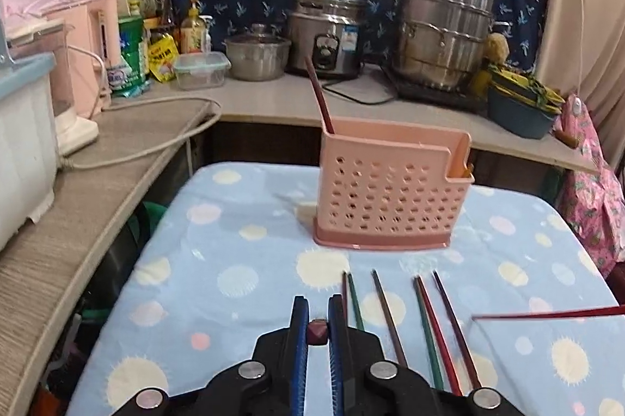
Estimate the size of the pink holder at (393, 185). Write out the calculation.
Real size ≈ 16.0 cm
Edge pixels: (389, 250), (401, 123)
Size in the image = √((401 - 389)² + (250 - 123)²) = 128 px
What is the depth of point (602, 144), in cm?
106.0
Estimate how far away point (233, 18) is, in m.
1.063
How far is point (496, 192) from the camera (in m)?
0.570
